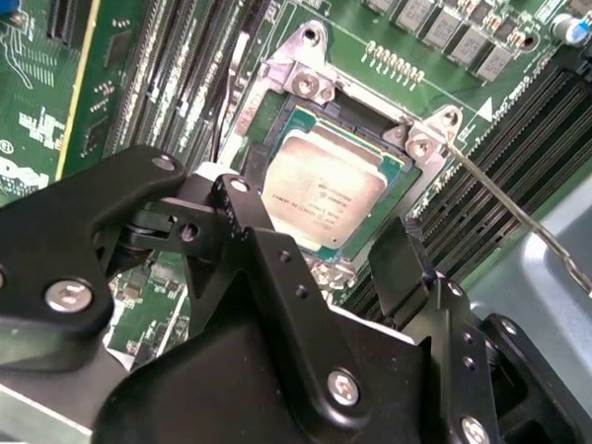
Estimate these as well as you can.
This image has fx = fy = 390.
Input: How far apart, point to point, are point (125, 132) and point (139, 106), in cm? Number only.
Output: 1.2
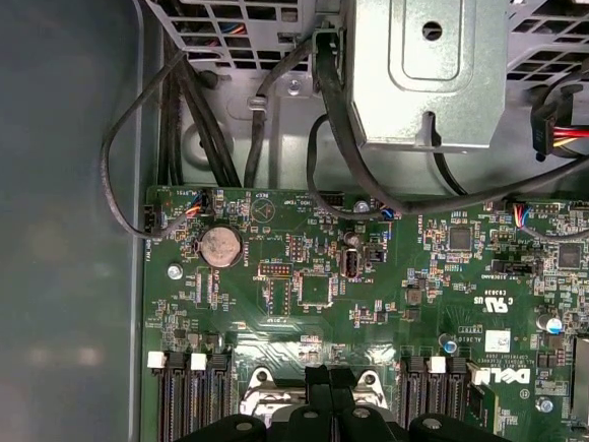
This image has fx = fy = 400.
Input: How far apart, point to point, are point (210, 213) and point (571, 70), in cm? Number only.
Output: 19.3
